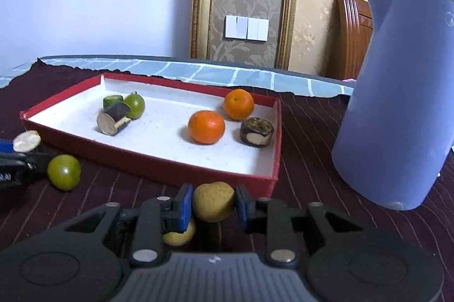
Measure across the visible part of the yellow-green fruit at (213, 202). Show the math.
Actual size ≈ 2.3 cm
Opposite edges: (213, 182), (213, 222)
Apparent size = 222 - 182 = 40 px
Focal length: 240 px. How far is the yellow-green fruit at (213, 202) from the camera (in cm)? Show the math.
Distance = focal length * actual size / apparent size = 240 * 2.3 / 40 = 13.8 cm
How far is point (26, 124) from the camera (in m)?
0.236
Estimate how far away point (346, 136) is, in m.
0.237
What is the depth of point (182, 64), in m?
0.601
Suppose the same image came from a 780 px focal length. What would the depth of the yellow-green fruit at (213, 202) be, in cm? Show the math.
Distance = focal length * actual size / apparent size = 780 * 2.3 / 40 = 44.8 cm
